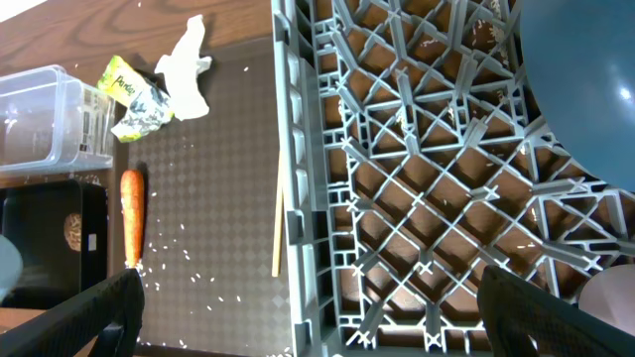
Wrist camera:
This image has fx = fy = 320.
The side offset from the fingertips to the carrot at (131, 178) works out to 10.1 in left.
In camera coordinates, the carrot at (131, 178) has a depth of 17.5 in.
